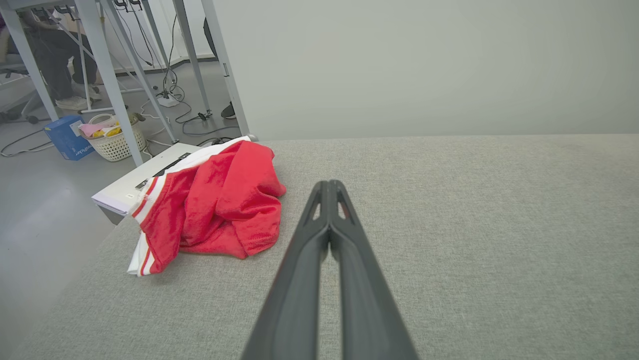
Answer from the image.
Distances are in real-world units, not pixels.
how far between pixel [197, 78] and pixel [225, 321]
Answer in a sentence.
The segment joining pixel [197, 78] and pixel [225, 321] has a length of 55.1 in.
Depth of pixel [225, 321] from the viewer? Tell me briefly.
The image puts pixel [225, 321] at a depth of 8.1 in.
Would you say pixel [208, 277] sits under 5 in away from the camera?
No.
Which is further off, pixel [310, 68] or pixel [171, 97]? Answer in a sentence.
As for pixel [310, 68] and pixel [171, 97], the farther away is pixel [171, 97].
